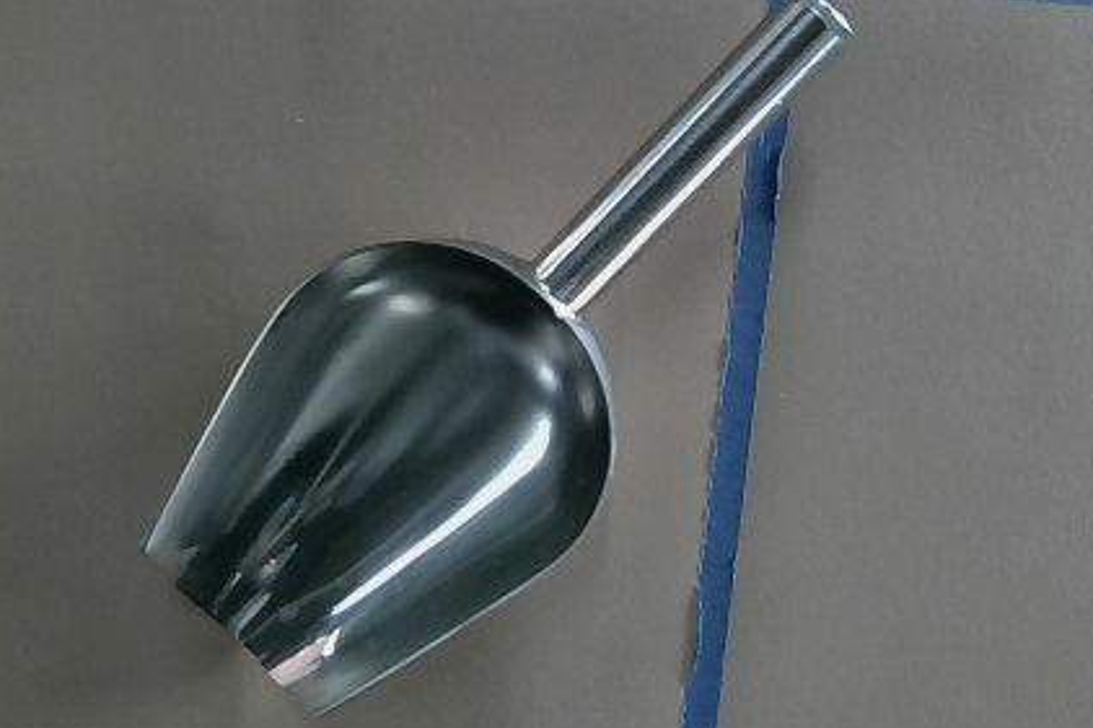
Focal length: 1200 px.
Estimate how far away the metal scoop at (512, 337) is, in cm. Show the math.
Actual span: about 23.5 cm
Edges: (225, 625), (837, 13)
Span in the image = sqrt((837 - 225)^2 + (625 - 13)^2) = 865 px
Distance from the camera = focal length * actual span / span in the image = 1200 * 23.5 / 865 = 32.6 cm
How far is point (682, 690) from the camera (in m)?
0.349
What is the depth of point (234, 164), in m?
0.347
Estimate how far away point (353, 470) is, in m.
0.320
